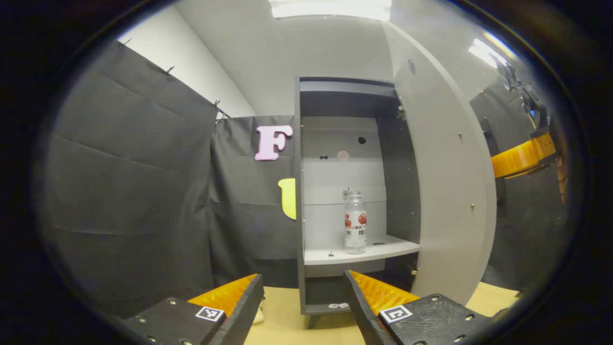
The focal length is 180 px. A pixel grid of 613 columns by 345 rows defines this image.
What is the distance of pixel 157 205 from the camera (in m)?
0.729

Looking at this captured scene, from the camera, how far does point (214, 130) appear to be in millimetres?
1566

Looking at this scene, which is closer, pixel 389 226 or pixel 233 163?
pixel 389 226

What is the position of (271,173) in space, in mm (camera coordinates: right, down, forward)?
(-280, 4, 1403)

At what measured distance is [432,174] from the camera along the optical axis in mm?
422

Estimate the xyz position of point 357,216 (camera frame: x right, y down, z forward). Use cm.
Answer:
(15.7, 15.3, 51.1)

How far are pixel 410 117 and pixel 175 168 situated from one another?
53.50 inches

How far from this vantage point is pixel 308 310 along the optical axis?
40.3 cm

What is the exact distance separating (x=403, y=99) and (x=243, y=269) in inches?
58.06

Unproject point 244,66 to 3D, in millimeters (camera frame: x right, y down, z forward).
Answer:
(-1223, -2479, 2831)

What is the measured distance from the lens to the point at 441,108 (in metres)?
0.356

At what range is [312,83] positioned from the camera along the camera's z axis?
2.099 ft

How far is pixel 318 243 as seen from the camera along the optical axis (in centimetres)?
74.5

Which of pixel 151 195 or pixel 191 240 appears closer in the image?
pixel 151 195

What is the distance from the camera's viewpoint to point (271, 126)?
1.672m

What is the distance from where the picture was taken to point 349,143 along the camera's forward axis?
2.829 ft

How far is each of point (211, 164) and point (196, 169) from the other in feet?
0.635

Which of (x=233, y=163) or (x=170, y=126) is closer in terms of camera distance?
(x=170, y=126)

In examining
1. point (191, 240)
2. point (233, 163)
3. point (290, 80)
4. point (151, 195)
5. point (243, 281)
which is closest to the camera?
point (243, 281)

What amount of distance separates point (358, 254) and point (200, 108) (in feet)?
5.959

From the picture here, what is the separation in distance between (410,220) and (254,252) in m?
1.018

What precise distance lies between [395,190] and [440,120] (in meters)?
0.398

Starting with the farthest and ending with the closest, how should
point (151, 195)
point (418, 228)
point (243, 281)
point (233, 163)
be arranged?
point (233, 163) → point (151, 195) → point (418, 228) → point (243, 281)
